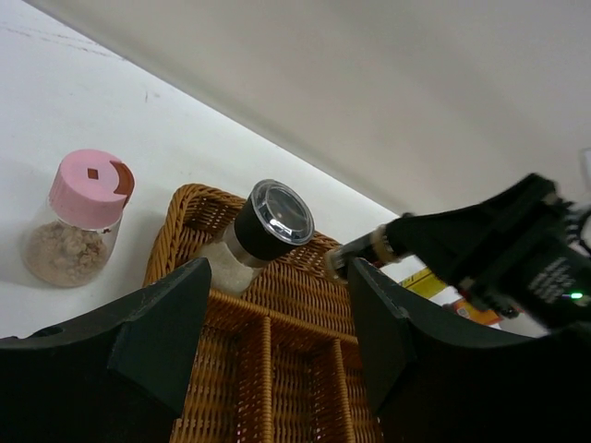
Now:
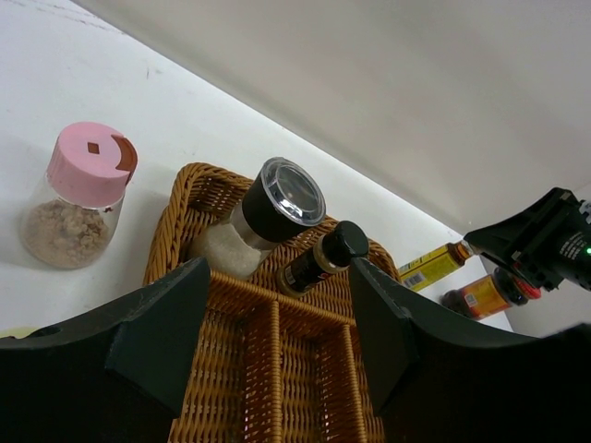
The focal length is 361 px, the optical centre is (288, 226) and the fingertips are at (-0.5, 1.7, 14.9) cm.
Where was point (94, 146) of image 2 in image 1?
[93, 172]
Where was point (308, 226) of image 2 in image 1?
[297, 245]
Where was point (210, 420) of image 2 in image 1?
[203, 434]
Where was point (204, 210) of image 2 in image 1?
[199, 229]
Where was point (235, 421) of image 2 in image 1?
[227, 435]
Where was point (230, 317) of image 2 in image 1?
[224, 332]
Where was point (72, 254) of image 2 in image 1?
[71, 273]
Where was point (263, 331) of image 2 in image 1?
[256, 346]
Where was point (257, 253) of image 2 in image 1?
[249, 270]
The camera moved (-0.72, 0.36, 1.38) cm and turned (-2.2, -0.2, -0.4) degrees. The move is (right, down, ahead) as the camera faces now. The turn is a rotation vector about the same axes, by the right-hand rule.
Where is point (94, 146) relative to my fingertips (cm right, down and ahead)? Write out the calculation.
Same point in image 1: (93, 172)
Lens distortion: small
Corrected for the turn = (93, 172) rotated by (2.2, 0.2, 0.4) degrees = (94, 156)
Shift in y = 156 − 146 = 10 px
Pixels from centre = 156 − 226 = -70 px
Depth = (focal length × move down − pixels from centre × move ahead) / shift = (361 × 0.36 − (-70) × 1.38) / 10 = (129.96 − (-96.6)) / 10 = 226.56 / 10 = 22.7 cm
Right of the camera ≈ -12.4 cm
Down from the camera ≈ -5.1 cm
From the fingertips = (right, down, depth) − fingertips = (-12.4, -5.1, 22.7) − (-0.5, 1.7, 14.9) = (-11.9, -6.8, 7.8) cm
Would closing now pinch that exact spot? no
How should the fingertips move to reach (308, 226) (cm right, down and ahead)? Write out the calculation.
Same point in image 1: (297, 245)
Lens distortion: small
Corrected for the turn = (297, 245) rotated by (2.2, 0.2, 0.4) degrees = (298, 231)
Shift in x = 298 − 308 = -10 px
Pixels from centre = 298 − 288 = 10 px
Depth = (focal length × move right − pixels from centre × move ahead) / shift = (361 × (-0.72) − 10 × 1.38) / (-10) = (-259.92 − 13.8) / (-10) = -273.72 / (-10) = 27.4 cm
Right of the camera = (x − centre x) × depth / focal length = (308 − 288) × 27.4 / 361 = 1.5 cm
Down from the camera = (y − centre y) × depth / focal length = (226 − 226) × 27.4 / 361 = 0.0 cm
From the fingertips = (right, down, depth) − fingertips = (1.5, 0.0, 27.4) − (-0.5, 1.7, 14.9) = (2.0, -1.7, 12.5) cm
Would closing now pinch that exact spot? no
